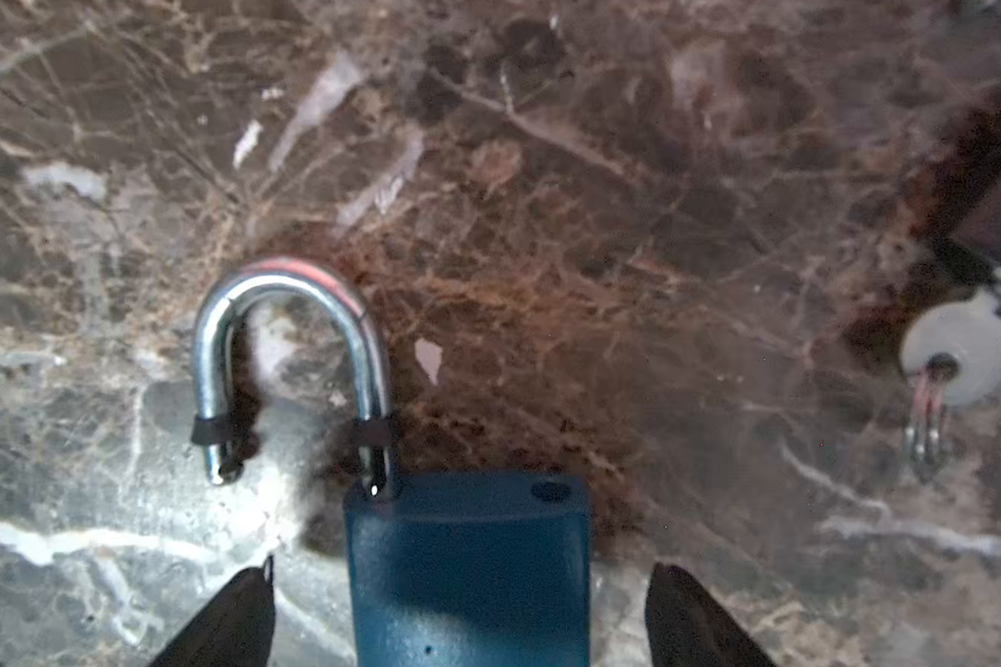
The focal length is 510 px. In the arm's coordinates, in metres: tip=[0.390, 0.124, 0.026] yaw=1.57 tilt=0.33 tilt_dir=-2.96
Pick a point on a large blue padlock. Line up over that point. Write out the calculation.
Large blue padlock: at (464, 545)
Where the gripper would land: (451, 596)
Offset right in the picture ≈ 0.003 m
Offset up in the picture ≈ 0.012 m
Picture right, in the arm's axes = (cos(yaw), sin(yaw)) = (cos(1.57), sin(1.57)) = (0.001, 1.000)
Picture up, in the arm's axes = (-sin(yaw), cos(yaw)) = (-1.000, 0.001)
Move = offset right × picture right + offset up × picture up = 0.003 × (0.001, 1.000) + 0.012 × (-1.000, 0.001) = (-0.012, 0.003) m
Goal = tip + move = (0.390, 0.124) + (-0.012, 0.003) = (0.378, 0.127) m
Distance to move = √((-0.012)² + 0.003²) = 0.012 m
Lined up to begin with (within 0.02 m)? 0.012 < 0.02, so yes
